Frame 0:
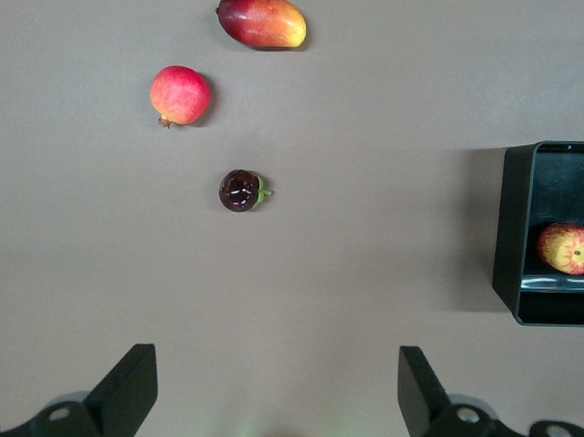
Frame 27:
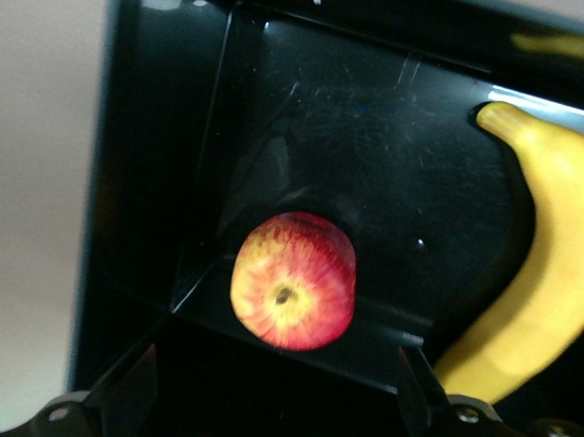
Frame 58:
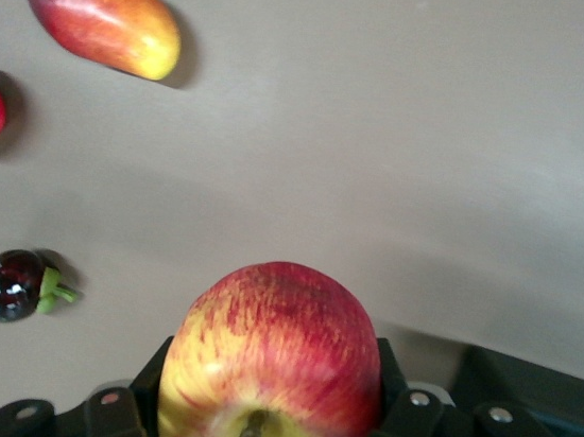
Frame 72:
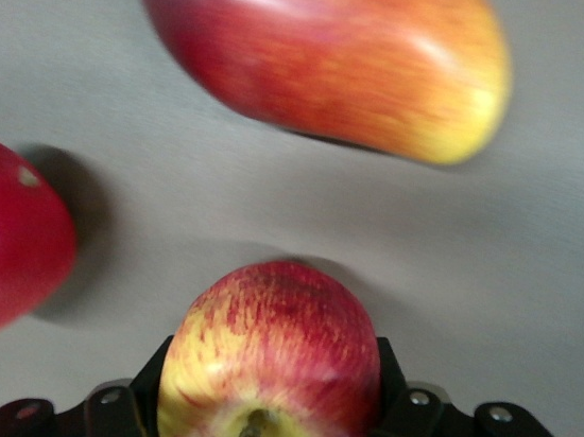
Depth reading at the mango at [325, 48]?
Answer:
10.5 centimeters
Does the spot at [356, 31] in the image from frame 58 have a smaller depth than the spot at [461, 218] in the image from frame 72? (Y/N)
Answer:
N
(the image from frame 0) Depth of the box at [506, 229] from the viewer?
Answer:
57.3 centimeters
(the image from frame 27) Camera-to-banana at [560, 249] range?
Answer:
20.9 centimeters
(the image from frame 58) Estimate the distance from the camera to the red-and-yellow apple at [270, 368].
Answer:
10.5 centimeters
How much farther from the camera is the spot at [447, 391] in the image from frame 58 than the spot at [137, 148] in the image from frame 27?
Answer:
16.1 centimeters
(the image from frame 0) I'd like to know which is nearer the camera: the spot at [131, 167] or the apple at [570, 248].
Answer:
the apple at [570, 248]
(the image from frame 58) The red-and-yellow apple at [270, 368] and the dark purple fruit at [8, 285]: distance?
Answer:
32.6 centimeters
